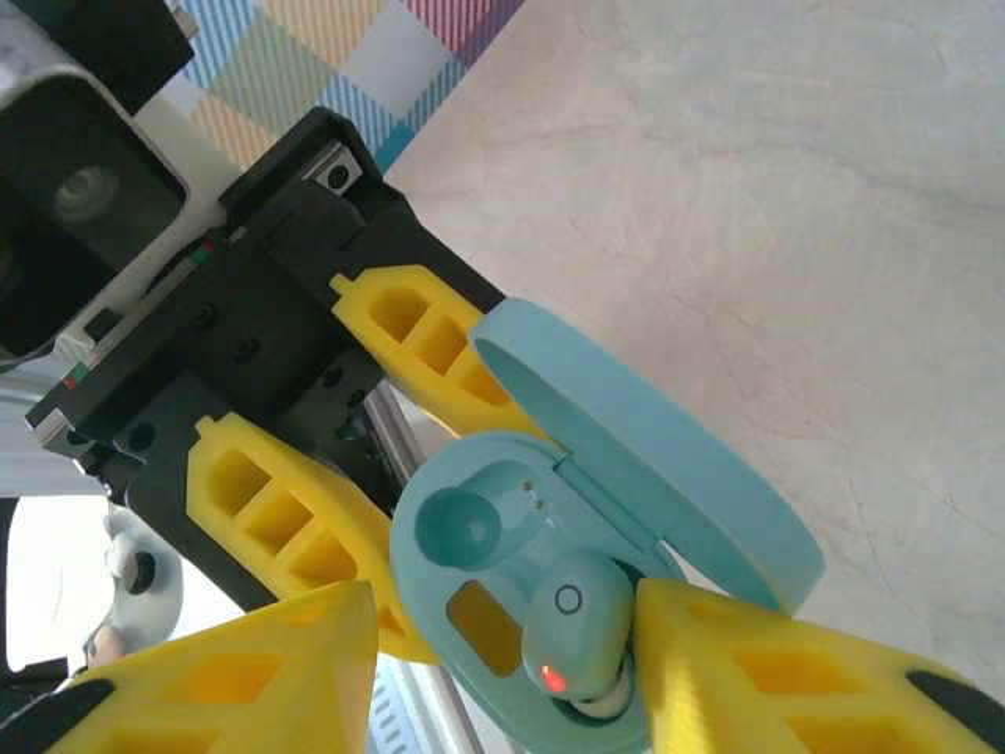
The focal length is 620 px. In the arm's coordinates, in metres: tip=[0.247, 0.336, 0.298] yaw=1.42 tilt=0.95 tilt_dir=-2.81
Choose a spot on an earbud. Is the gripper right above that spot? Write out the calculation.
Earbud: at (577, 624)
Spot straight below the gripper: (536, 610)
Offset right in the image ≈ 0.012 m
Offset up in the image ≈ -0.001 m
Image right, in the arm's axes = (cos(yaw), sin(yaw)) = (cos(1.42), sin(1.42)) = (0.150, 0.989)
Image up, in the arm's axes = (-sin(yaw), cos(yaw)) = (-0.989, 0.150)
Move = offset right × image right + offset up × image up = 0.012 × (0.150, 0.989) + (-0.001) × (-0.989, 0.150) = (0.003, 0.012) m
New position = tip + move = (0.247, 0.336) + (0.003, 0.012) = (0.250, 0.348) m
Distance to move = √(0.003² + 0.012²) = 0.012 m
Lined up (within 0.02 m)? 0.012 < 0.02, so yes
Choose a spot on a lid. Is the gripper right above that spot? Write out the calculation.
Lid: at (630, 439)
Spot straight below the gripper: (536, 610)
Offset right in the image ≈ 0.028 m
Offset up in the image ≈ 0.019 m
Image right, in the arm's axes = (cos(yaw), sin(yaw)) = (cos(1.42), sin(1.42)) = (0.150, 0.989)
Image up, in the arm's axes = (-sin(yaw), cos(yaw)) = (-0.989, 0.150)
Move = offset right × image right + offset up × image up = 0.028 × (0.150, 0.989) + 0.019 × (-0.989, 0.150) = (-0.015, 0.031) m
New position = tip + move = (0.247, 0.336) + (-0.015, 0.031) = (0.232, 0.367) m
Distance to move = √((-0.015)² + 0.031²) = 0.034 m
Lined up (within 0.02 m)? 0.034 ≥ 0.02, so no
